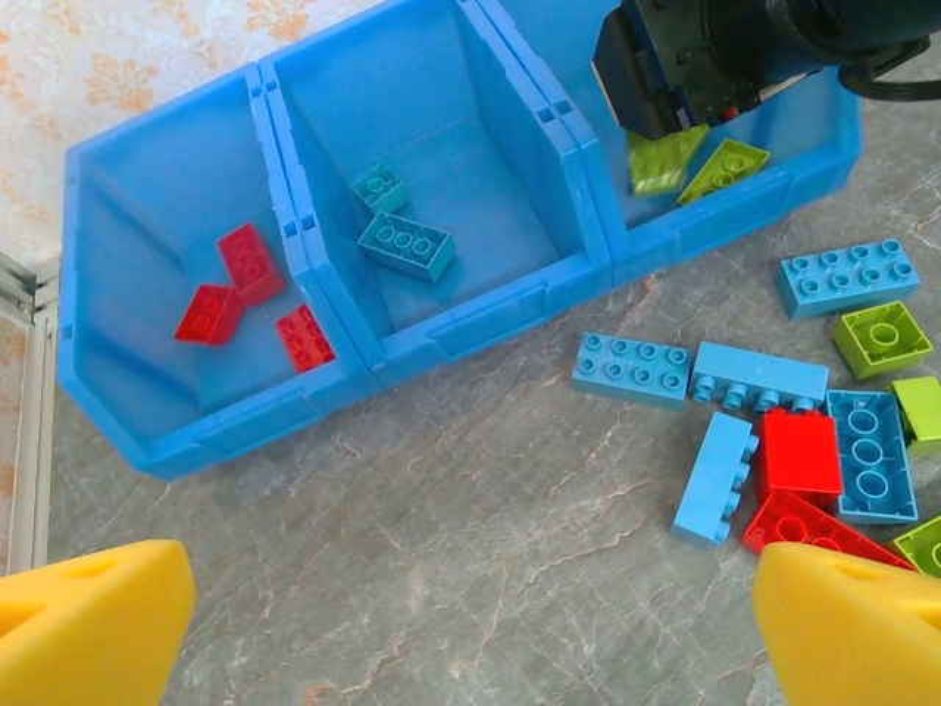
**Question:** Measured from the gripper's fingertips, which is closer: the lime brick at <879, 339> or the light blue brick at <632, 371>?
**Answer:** The light blue brick.

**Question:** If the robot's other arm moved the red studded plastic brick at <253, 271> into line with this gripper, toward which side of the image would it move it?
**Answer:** Right.

